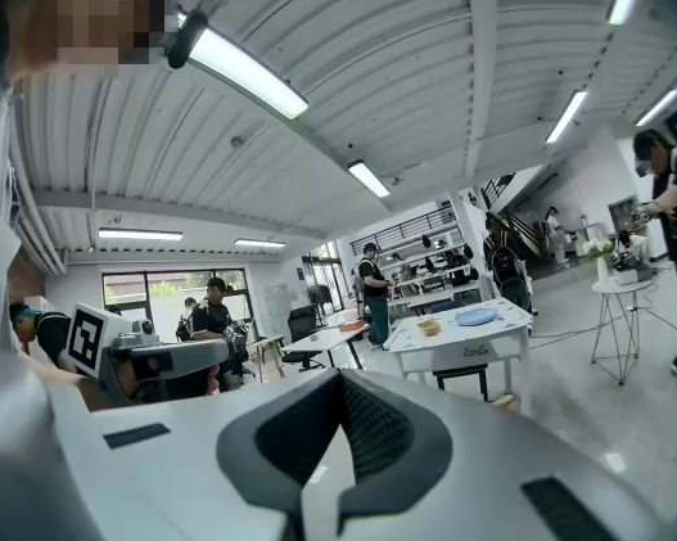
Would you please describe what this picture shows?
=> A wide-angle view from behind a dark two-fingered gripper shows a bright white workshop-like room with several people, tables, shelves and a staircase.
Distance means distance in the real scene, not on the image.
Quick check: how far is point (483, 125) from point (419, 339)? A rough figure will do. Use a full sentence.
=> Point (419, 339) lies at a distance from point (483, 125) of about 2.7 meters.
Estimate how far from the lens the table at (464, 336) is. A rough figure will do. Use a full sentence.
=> The z-distance from the camera to the table at (464, 336) is 0.8 meters.
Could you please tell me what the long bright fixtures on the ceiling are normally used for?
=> They are normally used to light up the room.
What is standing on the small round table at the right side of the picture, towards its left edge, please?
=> A vase of flowers
